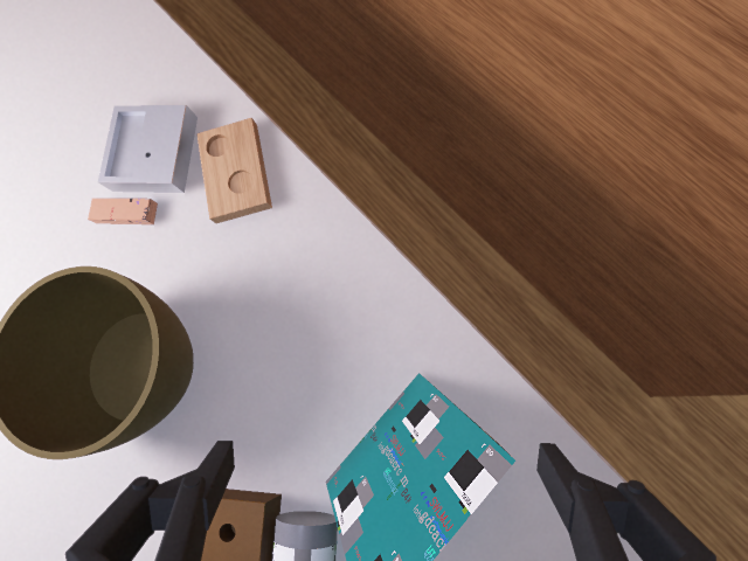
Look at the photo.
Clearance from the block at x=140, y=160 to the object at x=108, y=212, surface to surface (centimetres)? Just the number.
1.1
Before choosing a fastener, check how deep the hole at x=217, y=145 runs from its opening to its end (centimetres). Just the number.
0.6
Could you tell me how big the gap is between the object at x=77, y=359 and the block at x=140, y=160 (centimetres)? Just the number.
10.1
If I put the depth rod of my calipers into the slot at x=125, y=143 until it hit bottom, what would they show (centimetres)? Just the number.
0.7
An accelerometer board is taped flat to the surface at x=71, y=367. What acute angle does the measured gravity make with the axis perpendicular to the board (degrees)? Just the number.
70
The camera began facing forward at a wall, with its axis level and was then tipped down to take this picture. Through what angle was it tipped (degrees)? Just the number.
74
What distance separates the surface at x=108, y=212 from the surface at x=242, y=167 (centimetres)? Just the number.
13.4
